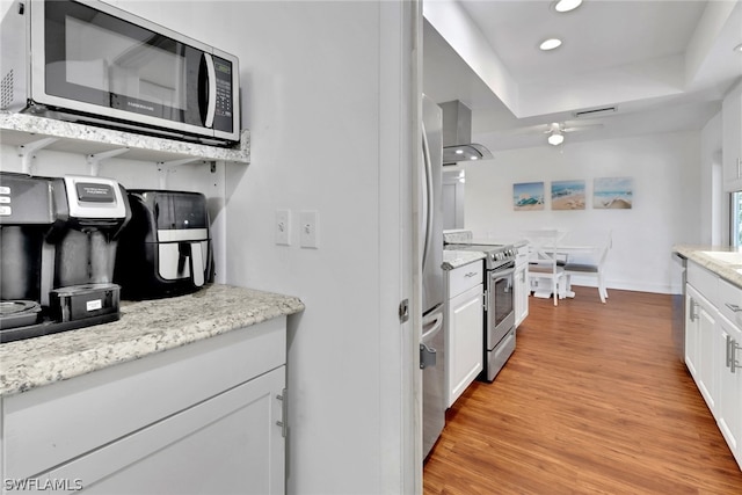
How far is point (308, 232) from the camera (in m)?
1.133
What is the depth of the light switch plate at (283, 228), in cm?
119.6
